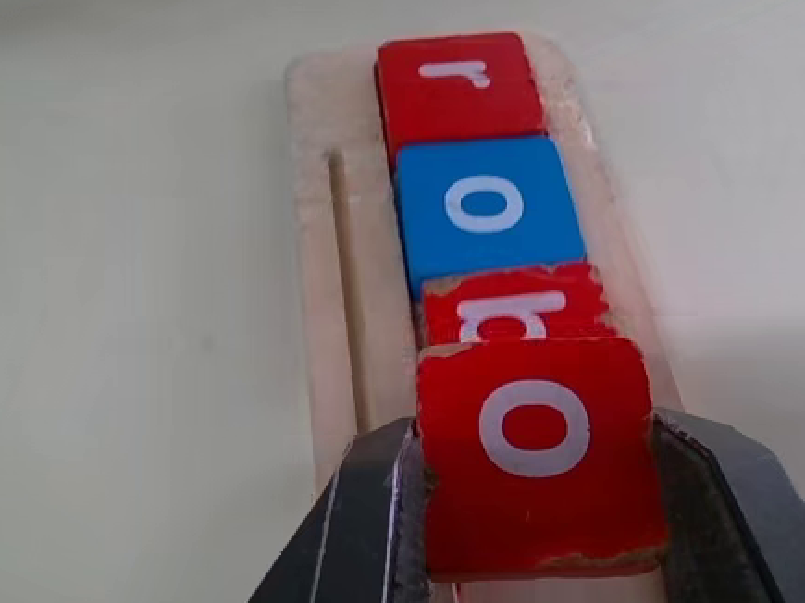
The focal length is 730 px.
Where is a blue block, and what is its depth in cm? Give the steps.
Location: (483, 202)
Edge pixels: (401, 225), (567, 186)
Apparent size = √((567 − 401)² + (225 − 186)²) = 171 px
Actual size ≈ 3.2 cm
Depth = focal length × actual size ÷ apparent size = 730 × 3.2 ÷ 171 = 13.7 cm
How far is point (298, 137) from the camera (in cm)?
14.9
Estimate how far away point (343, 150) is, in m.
0.15
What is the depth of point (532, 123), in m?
0.14
